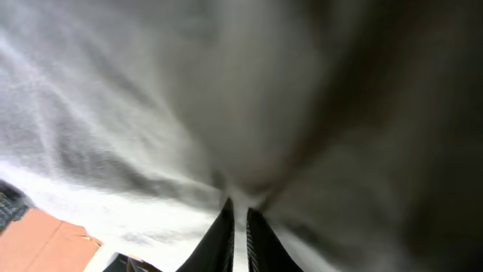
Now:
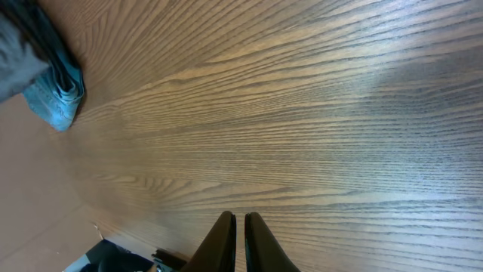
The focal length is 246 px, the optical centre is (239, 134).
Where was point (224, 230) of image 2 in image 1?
on the gripper
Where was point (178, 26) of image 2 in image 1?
out of view
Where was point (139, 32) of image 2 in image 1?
out of view
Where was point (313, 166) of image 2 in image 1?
hidden
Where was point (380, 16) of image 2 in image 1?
out of view
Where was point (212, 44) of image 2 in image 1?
out of view
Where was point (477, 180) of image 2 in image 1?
out of view
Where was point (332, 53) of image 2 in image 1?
out of view
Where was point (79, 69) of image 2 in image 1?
out of view
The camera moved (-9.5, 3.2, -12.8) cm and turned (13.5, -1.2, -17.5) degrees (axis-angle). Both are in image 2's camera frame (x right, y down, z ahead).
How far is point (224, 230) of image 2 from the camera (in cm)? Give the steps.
In image 1: it moves with the camera, so can't triangulate
Depth by eye ≈ 7.5 cm
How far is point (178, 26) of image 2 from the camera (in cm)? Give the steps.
In image 1: out of view, so can't triangulate
Depth by eye ≈ 29.2 cm
